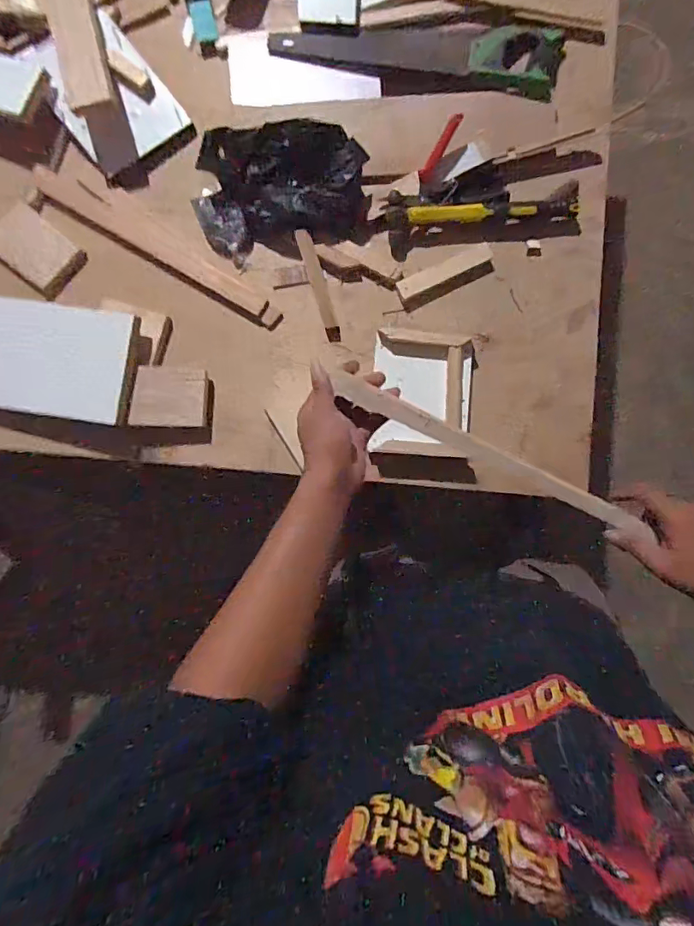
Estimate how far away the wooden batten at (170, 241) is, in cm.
70.5
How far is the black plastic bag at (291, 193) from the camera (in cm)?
69.5
